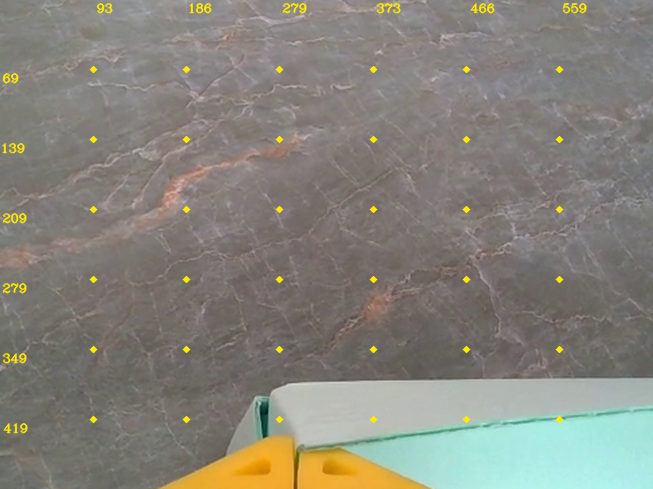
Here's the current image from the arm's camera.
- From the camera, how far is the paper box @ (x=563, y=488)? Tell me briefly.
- The paper box @ (x=563, y=488) sits about 12.0cm away.
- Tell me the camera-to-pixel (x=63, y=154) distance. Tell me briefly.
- The depth is 25.4cm.
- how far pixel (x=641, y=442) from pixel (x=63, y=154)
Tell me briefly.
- Roughly 25.8cm.
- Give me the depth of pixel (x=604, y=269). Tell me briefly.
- Around 29.5cm.
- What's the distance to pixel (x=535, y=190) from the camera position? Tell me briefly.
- It's about 31.3cm away.
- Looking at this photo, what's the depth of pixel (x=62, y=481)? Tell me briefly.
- The camera is 18.4cm from pixel (x=62, y=481).
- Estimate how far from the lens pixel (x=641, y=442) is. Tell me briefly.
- I'd estimate 12.7cm.
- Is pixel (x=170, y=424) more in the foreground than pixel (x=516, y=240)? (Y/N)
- Y
